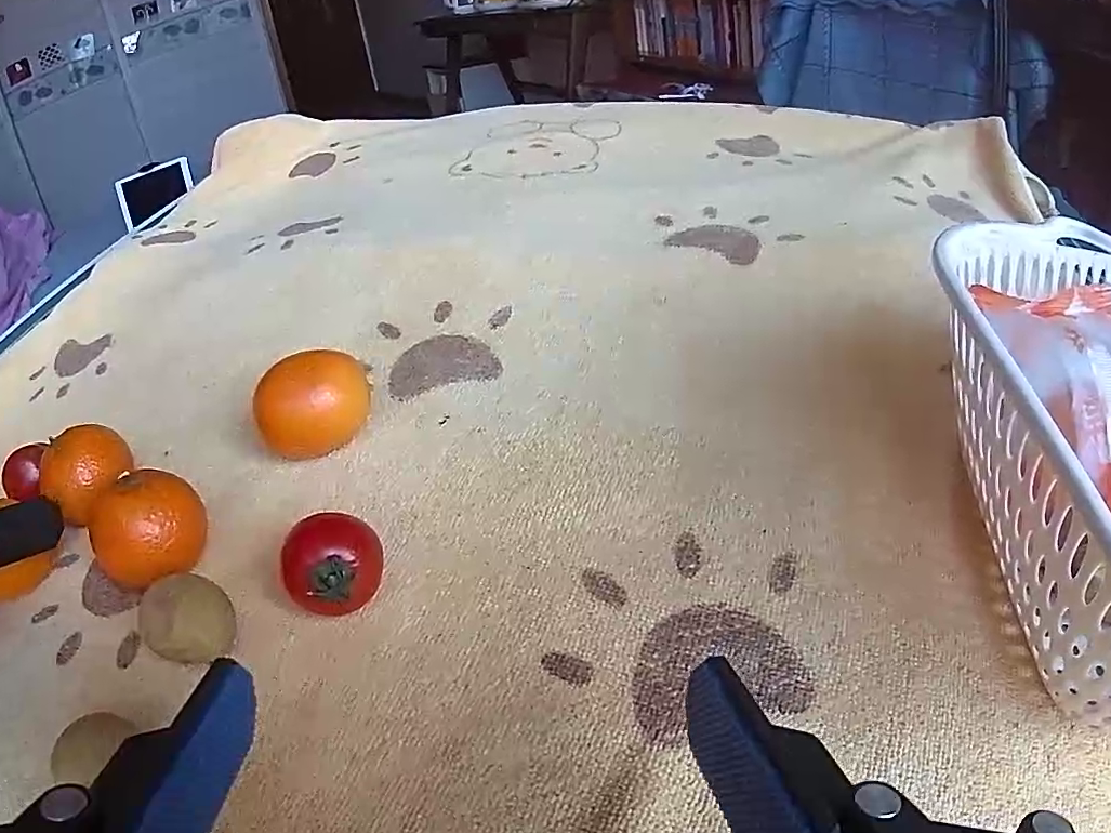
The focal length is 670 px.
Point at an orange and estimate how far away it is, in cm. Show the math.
Location: (312, 397)
Edge pixels: (253, 415), (369, 392)
Size in pixels = √((369 − 253)² + (415 − 392)²) = 118 px
Physical size ≈ 4.1 cm
Depth = focal length × physical size ÷ size in pixels = 670 × 4.1 ÷ 118 = 23.3 cm
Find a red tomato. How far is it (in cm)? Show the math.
Location: (330, 558)
Edge pixels: (280, 563), (382, 563)
Size in pixels = 382 − 280 = 102 px
Physical size ≈ 2.8 cm
Depth = focal length × physical size ÷ size in pixels = 670 × 2.8 ÷ 102 = 18.4 cm
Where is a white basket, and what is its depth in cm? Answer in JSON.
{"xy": [1027, 471], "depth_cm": 10.4}
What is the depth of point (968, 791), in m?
0.110
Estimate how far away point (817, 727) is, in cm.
13.3
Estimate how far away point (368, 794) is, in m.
0.145
